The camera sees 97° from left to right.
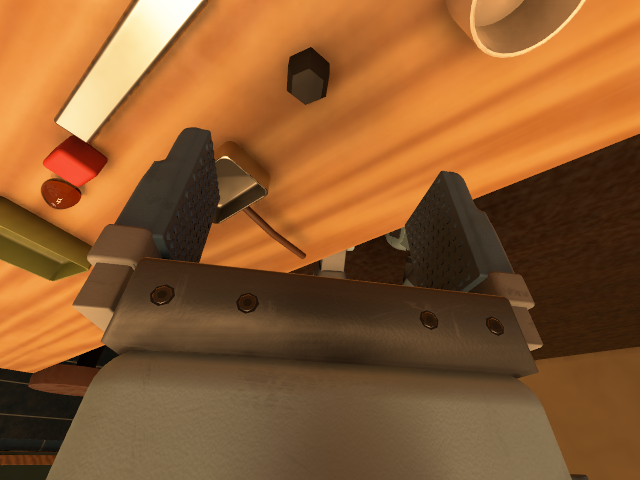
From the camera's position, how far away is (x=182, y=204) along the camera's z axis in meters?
0.088

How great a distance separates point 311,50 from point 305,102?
1.39 inches

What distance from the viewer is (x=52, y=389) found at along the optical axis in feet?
5.143

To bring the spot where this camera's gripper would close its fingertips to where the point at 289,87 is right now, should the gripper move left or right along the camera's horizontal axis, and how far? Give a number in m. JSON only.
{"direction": "left", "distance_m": 0.025}

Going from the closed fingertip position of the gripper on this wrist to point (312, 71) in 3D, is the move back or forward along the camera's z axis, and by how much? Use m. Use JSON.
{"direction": "forward", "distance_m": 0.072}

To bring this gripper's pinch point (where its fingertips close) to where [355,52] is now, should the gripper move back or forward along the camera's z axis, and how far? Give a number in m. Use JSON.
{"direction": "forward", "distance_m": 0.086}

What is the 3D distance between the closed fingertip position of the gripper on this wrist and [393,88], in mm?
158

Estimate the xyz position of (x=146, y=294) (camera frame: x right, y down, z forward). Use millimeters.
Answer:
(-37, 11, 59)

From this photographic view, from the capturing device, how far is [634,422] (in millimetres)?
2860

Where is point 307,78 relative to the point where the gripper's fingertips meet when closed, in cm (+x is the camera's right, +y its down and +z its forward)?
(-1.1, -9.2, 7.6)

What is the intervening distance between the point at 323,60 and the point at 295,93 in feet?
0.109

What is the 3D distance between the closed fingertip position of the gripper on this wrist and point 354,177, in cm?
19.0

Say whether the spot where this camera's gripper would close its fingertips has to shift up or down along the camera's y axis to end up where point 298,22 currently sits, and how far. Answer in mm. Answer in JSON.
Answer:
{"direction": "up", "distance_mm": 129}

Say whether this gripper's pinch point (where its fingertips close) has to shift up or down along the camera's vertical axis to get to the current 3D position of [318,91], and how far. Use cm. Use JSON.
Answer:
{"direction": "up", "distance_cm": 8.7}

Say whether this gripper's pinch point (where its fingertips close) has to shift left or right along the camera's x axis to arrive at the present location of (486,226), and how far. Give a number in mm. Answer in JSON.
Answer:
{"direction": "right", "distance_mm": 59}

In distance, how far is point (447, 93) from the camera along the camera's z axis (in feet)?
0.781

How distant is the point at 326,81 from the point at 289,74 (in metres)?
0.028

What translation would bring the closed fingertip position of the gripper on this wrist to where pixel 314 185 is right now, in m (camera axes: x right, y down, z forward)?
(-0.008, -0.037, 0.191)

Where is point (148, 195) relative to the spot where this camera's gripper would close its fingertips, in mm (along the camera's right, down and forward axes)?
(-52, 12, -46)

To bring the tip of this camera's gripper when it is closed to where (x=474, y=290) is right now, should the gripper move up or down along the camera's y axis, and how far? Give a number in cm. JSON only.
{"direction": "down", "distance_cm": 4.2}
